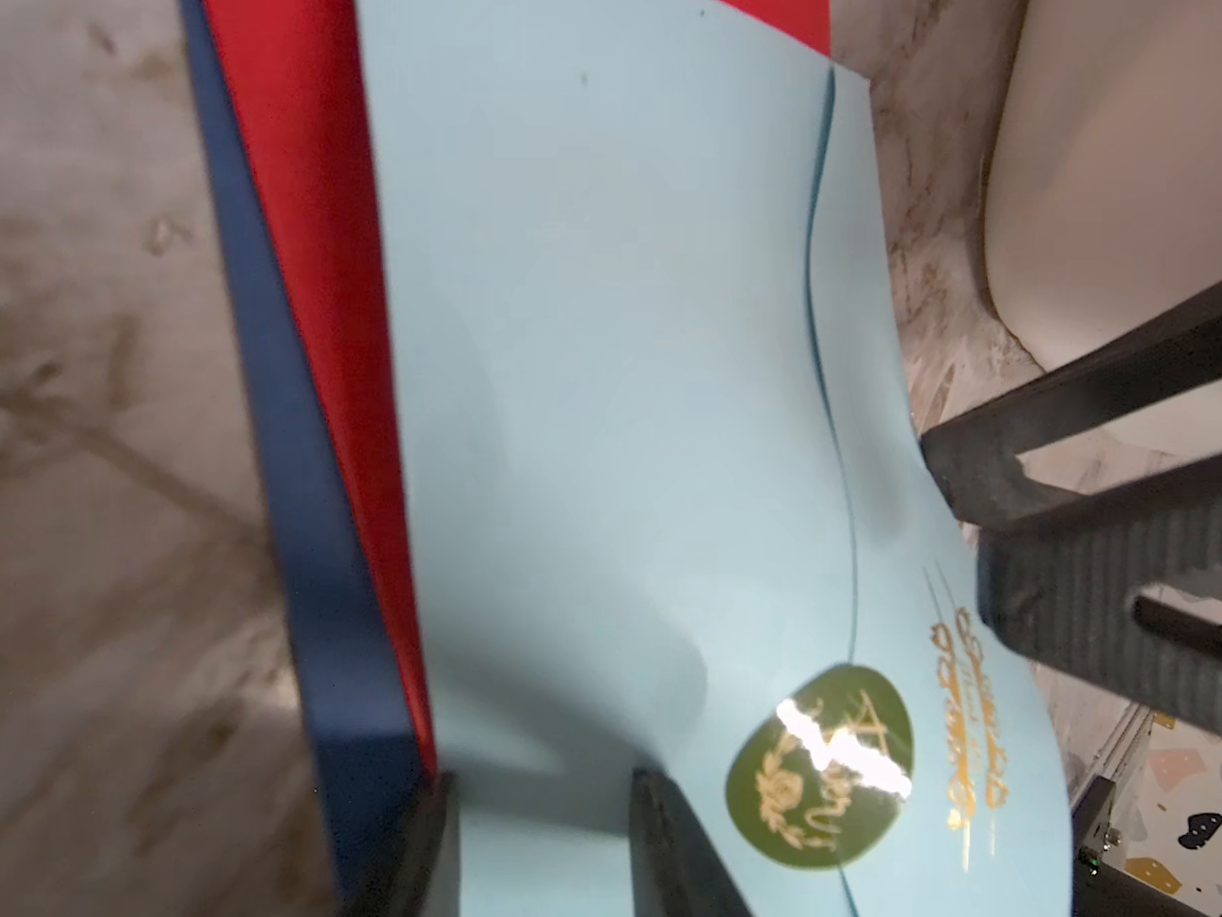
is the green seal thinner than 15 mm across -> No.
Quick one: depth of the light blue envelope at pixel (607, 162)? -> Approx. 88 mm.
